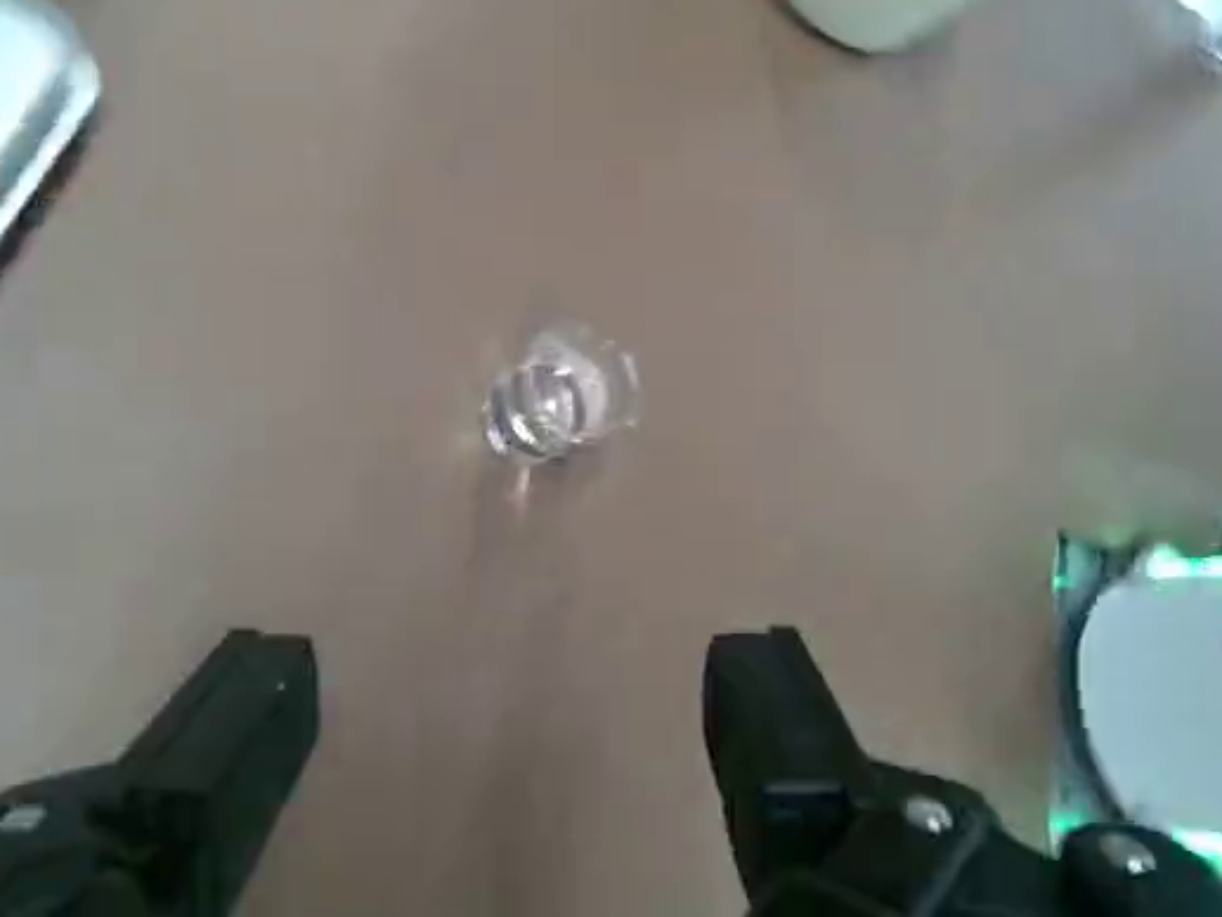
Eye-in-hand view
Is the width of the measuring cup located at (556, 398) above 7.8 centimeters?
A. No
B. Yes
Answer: A. No
